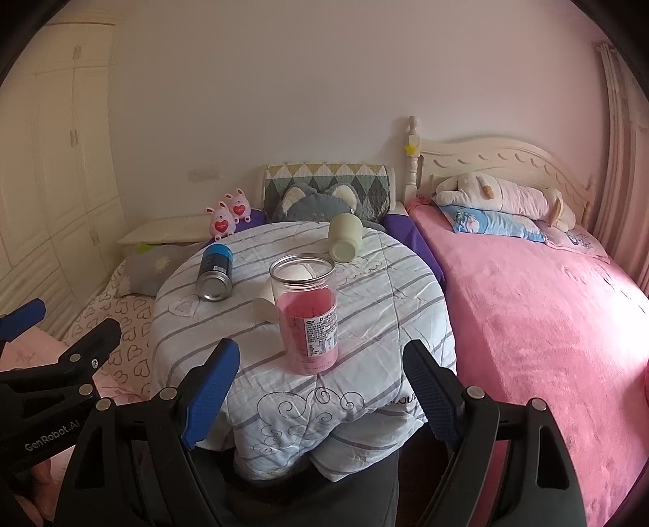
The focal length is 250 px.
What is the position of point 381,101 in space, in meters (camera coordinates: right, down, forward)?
(0.335, -0.966, 1.087)

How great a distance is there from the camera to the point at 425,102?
104.6 centimetres

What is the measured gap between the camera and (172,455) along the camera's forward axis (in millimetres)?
48

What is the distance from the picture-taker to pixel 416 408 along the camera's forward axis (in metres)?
0.287

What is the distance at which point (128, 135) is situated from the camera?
4.109 ft

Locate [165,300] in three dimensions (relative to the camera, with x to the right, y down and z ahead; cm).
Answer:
(-29.3, 4.1, 41.1)

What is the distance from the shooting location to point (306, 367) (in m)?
0.280

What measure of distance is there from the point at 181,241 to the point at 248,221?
50.1 cm

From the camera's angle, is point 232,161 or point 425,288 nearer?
point 425,288

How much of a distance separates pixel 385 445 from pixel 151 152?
6.662 feet

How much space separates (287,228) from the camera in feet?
2.191

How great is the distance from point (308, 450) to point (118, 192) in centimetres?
229.2

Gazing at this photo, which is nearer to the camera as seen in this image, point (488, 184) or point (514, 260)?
point (514, 260)

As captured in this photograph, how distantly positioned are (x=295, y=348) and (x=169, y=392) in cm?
20.0

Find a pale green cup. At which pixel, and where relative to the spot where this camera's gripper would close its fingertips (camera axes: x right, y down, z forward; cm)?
(345, 237), offset (5.0, -11.6, 35.9)

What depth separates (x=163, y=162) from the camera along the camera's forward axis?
4.560ft

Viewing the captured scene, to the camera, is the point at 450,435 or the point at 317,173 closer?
the point at 450,435

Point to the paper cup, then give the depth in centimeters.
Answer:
(264, 310), 35.7 centimeters

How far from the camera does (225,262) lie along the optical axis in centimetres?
42.5
